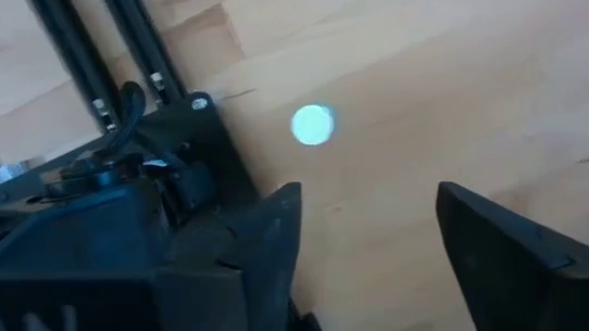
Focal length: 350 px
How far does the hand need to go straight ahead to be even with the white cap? 12.7 cm
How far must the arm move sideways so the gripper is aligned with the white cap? 2.5 cm left
